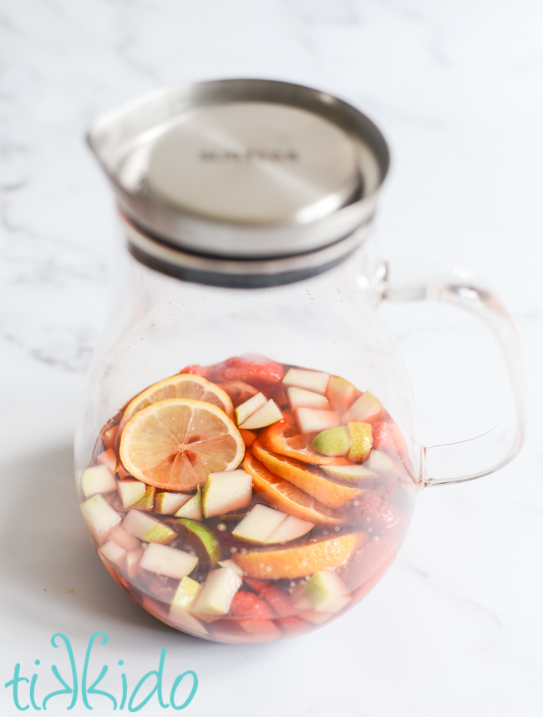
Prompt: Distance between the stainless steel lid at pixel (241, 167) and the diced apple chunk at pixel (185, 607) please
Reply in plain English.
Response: Somewhere around 17.8 cm.

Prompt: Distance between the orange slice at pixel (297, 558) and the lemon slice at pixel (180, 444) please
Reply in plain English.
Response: Somewhere around 7.6 cm.

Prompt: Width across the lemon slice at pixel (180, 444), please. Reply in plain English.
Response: The lemon slice at pixel (180, 444): about 5.5 cm.

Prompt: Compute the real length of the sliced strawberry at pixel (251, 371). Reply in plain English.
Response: Looks like 3.3 cm.

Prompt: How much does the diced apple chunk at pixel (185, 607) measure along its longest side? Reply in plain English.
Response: 2.2 cm or so.

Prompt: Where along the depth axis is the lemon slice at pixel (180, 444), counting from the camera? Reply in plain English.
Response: The camera is 45.1 cm from the lemon slice at pixel (180, 444).

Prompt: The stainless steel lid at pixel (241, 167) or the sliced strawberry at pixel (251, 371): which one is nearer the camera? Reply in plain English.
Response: Should be the stainless steel lid.

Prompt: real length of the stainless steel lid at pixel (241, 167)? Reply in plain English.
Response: That's around 10.0 cm.

